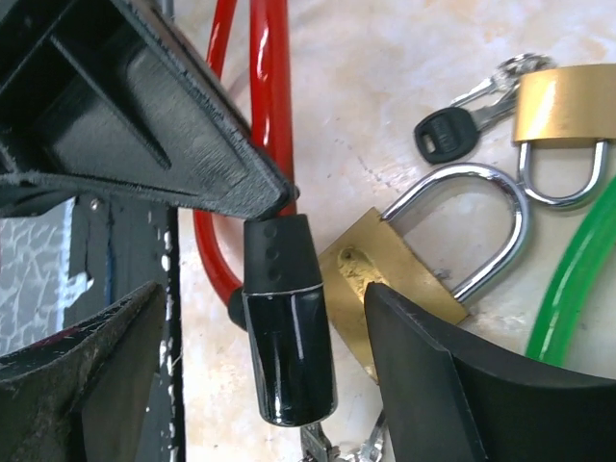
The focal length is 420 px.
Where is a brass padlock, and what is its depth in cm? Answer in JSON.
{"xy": [369, 257], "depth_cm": 19.3}
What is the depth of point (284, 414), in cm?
11.3
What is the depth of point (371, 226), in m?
0.20
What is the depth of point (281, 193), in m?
0.12
